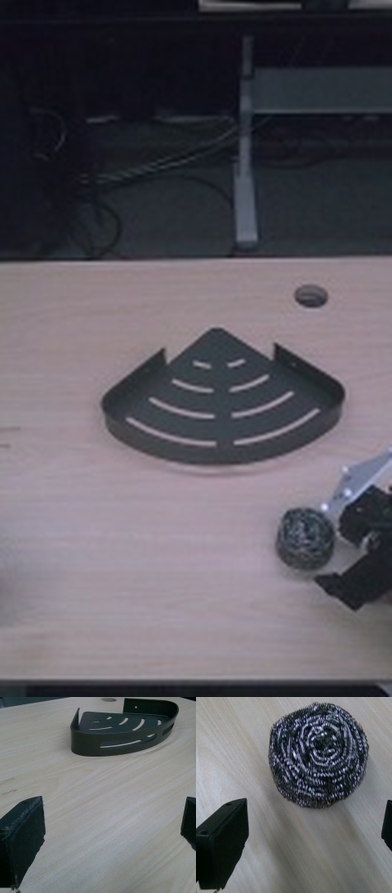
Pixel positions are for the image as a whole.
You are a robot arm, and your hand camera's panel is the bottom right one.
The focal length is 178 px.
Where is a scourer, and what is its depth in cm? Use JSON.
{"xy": [318, 754], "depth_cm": 9.3}
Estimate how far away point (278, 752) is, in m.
0.096
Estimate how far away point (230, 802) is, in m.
0.087
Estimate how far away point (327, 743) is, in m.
0.093
